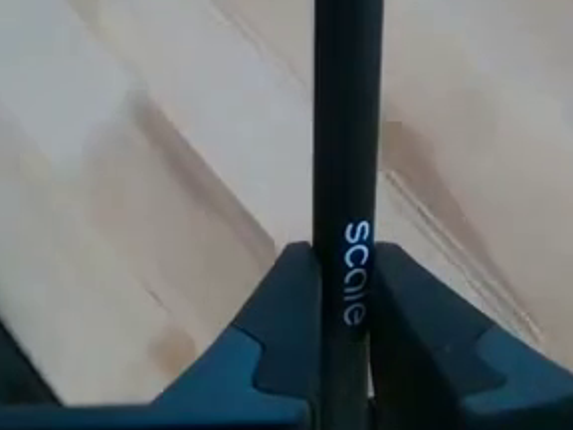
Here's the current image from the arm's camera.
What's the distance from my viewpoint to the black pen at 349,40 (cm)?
I'd say 8.8 centimetres.

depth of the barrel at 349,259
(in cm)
9.8 centimetres or so.

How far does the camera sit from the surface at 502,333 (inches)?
3.0 inches from the camera.

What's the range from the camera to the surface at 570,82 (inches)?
Roughly 7.7 inches from the viewpoint.

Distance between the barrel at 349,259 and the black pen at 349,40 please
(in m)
Approximately 0.032 metres.

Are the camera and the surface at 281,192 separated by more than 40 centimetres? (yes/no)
No

